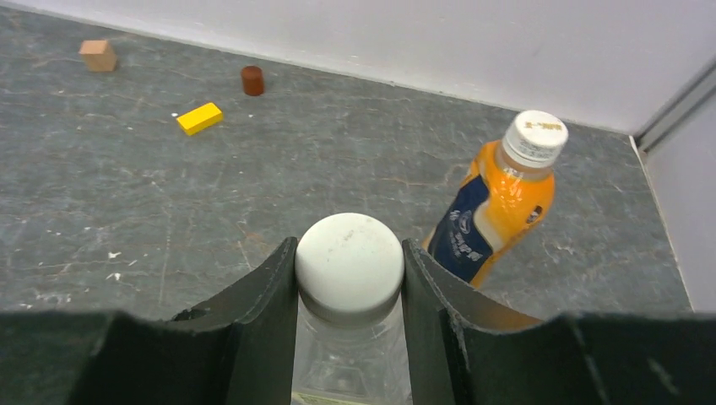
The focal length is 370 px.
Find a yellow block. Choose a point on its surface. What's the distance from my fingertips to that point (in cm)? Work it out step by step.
Where the fingertips would meet: at (352, 244), depth ≈ 15.0 cm
Yellow block: at (202, 117), depth ≈ 45.7 cm
Forward = object depth − fingertip depth = 45.7 − 15.0 = 30.7 cm
Right of the fingertips ≈ -19.2 cm
Down from the fingertips ≈ -12.5 cm
Distance = √(forward² + right² + down²) = √(30.7² + (-19.2)² + (-12.5)²) = 38.3 cm
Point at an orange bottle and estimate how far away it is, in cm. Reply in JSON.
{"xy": [501, 204], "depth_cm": 22.0}
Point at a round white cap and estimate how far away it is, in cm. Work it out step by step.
Position in the image: (349, 251)
Edges: (349, 213), (349, 326)
Size in pixels = 326 − 213 = 113 px
Real size ≈ 4.0 cm
Distance = focal length × real size ÷ size in pixels = 370 × 4.0 ÷ 113 = 13.1 cm
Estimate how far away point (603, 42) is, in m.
0.47
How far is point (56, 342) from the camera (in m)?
0.03
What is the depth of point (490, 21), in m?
0.47
